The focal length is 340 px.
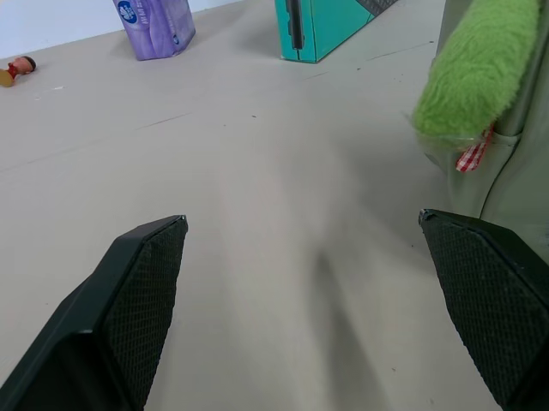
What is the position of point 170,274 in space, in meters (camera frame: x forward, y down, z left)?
(0.085, 0.018, 0.027)

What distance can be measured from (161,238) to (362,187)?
0.491 feet

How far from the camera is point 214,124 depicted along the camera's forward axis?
293 millimetres

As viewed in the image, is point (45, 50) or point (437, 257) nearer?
point (437, 257)

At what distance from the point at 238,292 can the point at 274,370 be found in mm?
41

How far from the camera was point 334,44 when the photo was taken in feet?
1.209

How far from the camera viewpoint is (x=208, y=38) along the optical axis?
1.577 feet

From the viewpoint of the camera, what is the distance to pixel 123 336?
0.061 metres

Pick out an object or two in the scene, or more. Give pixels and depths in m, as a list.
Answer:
- green plush keychain (480,73): 0.087 m
- pouch wall (514,170): 0.112 m

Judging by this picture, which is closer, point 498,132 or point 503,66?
point 503,66

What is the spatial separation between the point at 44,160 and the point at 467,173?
32.2 centimetres

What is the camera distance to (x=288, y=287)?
163 millimetres

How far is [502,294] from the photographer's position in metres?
0.065

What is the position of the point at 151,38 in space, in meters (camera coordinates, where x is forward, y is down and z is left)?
(0.408, -0.203, 0.152)

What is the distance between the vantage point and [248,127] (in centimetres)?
28.1

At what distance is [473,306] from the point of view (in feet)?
0.245

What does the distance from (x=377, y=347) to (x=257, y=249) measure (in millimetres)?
76
